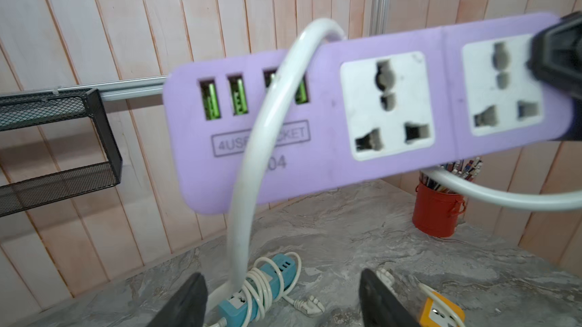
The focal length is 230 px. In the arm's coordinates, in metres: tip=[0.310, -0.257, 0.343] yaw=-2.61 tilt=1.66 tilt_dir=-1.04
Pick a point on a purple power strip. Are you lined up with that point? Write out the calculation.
Purple power strip: pixel (314, 125)
Spot straight below the gripper: (282, 279)
Gap right in the image ≈ 0.015 m
Gap up in the image ≈ 0.008 m
Image right, in the arm's axes = (cos(yaw), sin(yaw)) = (cos(-2.61), sin(-2.61)) = (-0.862, -0.507)
Image up, in the arm's axes = (-sin(yaw), cos(yaw)) = (0.507, -0.862)
Move = gap right × image right + gap up × image up = 0.015 × (-0.862, -0.507) + 0.008 × (0.507, -0.862) = (-0.009, -0.015) m
Goal = tip + move = (0.310, -0.257) + (-0.009, -0.015) = (0.301, -0.272) m
Distance to move = √((-0.009)² + (-0.015)²) = 0.017 m
Lined up (within 0.02 m)? 0.017 < 0.02, so yes
